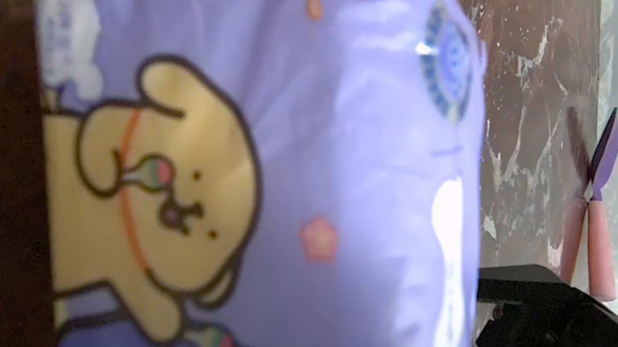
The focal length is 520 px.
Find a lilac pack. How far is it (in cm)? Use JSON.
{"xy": [263, 102], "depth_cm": 6.1}
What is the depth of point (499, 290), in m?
0.202
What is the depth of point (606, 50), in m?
0.655
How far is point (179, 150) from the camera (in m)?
0.062
